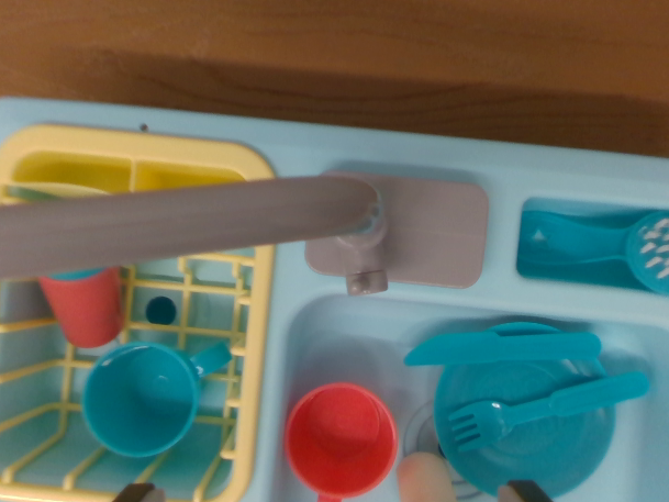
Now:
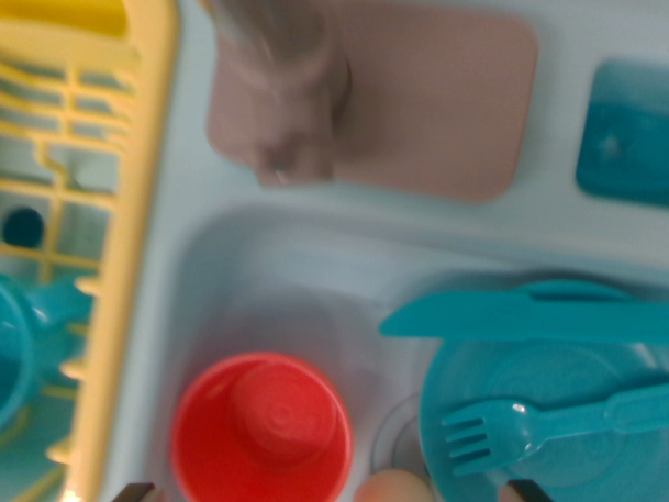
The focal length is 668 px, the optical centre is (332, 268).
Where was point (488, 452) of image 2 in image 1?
[479, 435]
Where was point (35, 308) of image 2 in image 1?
[197, 366]
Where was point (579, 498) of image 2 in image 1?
[539, 460]
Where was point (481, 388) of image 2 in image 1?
[471, 394]
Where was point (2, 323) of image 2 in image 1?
[158, 376]
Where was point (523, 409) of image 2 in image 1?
[498, 405]
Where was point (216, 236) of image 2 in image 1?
[305, 313]
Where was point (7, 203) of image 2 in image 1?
[150, 295]
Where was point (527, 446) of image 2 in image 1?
[503, 429]
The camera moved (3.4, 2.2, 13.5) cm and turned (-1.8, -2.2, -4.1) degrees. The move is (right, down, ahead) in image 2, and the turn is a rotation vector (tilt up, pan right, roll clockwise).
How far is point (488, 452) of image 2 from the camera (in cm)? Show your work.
In image 1: (479, 435)
Lens distortion: small
With the camera's turn undone = (479, 435) rotated by (1.8, 2.2, 4.1) degrees = (493, 425)
Disparity in y = 425 − 452 = -27 px
Pixels from centre = 425 − 268 = 157 px
Depth = (focal length × move down − pixels from centre × move ahead) / disparity = (668 × 2.2 − 157 × 13.5) / (-27) = (1469.6 − 2119.5) / (-27) = -649.9 / (-27) = 24.1 cm
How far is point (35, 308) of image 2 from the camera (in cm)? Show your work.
In image 1: (197, 366)
Lens distortion: small
With the camera's turn undone = (197, 366) rotated by (1.8, 2.2, 4.1) degrees = (218, 335)
Disparity in x = 218 − 35 = 183 px
Pixels from centre = 218 − 332 = -114 px
Depth = (focal length × move right − pixels from centre × move ahead) / disparity = (668 × 3.4 − (-114) × 13.5) / 183 = (2271.2 − (-1539)) / 183 = 3810.2 / 183 = 20.8 cm
